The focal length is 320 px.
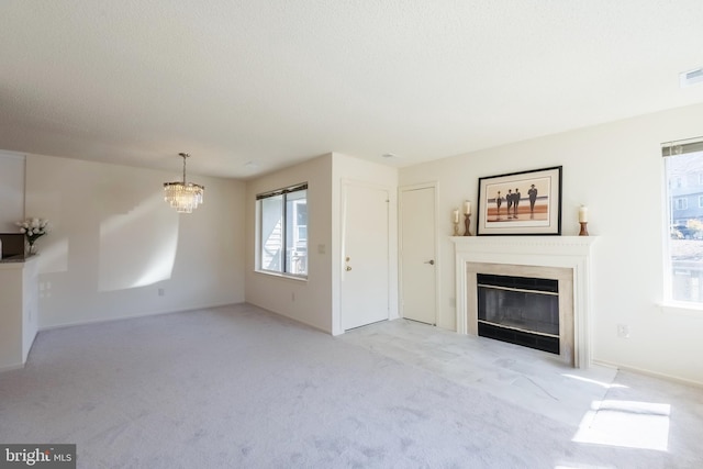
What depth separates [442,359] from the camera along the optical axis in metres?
3.34

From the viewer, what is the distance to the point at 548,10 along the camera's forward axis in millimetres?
1644

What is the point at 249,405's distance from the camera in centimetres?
243

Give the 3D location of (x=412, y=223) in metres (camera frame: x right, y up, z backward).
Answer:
(0.95, 0.17, -4.92)

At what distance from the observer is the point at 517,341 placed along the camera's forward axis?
12.4 feet

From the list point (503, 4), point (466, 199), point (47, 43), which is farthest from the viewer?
point (466, 199)

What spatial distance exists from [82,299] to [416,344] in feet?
16.0

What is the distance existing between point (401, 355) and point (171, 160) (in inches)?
165

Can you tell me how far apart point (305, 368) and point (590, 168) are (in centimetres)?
356

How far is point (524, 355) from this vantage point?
136 inches

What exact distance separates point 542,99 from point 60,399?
463 centimetres

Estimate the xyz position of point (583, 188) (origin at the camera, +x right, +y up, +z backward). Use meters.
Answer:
(2.46, 0.49, -3.36)

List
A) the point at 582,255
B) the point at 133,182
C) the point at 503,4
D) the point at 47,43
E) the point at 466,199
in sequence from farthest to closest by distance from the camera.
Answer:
the point at 133,182 > the point at 466,199 > the point at 582,255 > the point at 47,43 > the point at 503,4

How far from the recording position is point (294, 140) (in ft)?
12.3

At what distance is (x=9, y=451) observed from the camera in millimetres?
1931

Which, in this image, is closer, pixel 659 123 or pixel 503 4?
pixel 503 4

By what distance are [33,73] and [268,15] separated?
1.89 metres

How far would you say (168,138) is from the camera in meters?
3.70

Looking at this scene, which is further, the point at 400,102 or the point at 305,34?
the point at 400,102

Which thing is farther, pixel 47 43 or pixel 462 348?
pixel 462 348

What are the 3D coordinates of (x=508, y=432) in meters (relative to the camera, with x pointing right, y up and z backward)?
(1.03, -1.30, -2.09)

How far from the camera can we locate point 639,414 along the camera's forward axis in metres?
2.31

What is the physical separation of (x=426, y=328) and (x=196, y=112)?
3.83 meters
